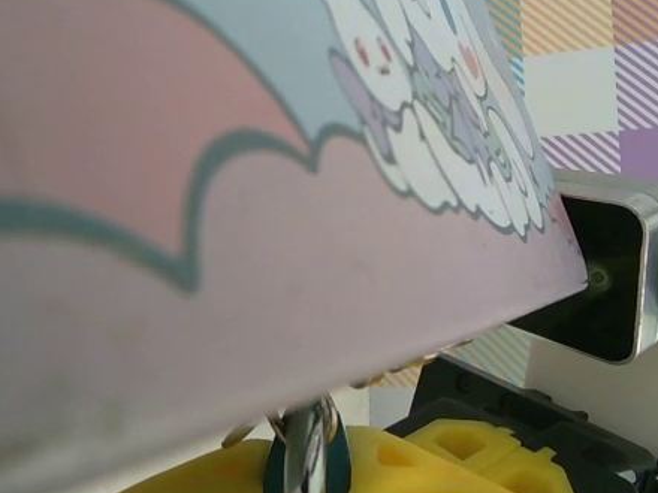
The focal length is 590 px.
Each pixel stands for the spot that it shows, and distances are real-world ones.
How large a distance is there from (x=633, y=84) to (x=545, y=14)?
11.7 centimetres

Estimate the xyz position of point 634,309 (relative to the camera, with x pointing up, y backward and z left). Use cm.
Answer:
(-1.5, -14.0, -7.1)

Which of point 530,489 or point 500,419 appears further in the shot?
point 500,419

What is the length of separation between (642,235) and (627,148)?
535 mm

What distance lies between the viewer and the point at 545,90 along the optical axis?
629mm

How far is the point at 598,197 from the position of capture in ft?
0.462

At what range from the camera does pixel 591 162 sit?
0.615m

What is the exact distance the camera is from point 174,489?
0.233ft

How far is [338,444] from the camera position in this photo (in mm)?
81

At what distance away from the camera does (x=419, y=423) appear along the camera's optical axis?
0.504 feet

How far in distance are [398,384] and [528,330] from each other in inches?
19.57

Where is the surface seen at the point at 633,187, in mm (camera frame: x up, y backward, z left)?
(14, -145, -74)

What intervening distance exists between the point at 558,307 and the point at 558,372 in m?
0.027

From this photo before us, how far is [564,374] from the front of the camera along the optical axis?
171 millimetres

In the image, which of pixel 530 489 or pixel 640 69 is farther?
pixel 640 69

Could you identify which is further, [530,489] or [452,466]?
[530,489]

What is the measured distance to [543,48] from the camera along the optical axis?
0.631m

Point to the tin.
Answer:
(130, 184)
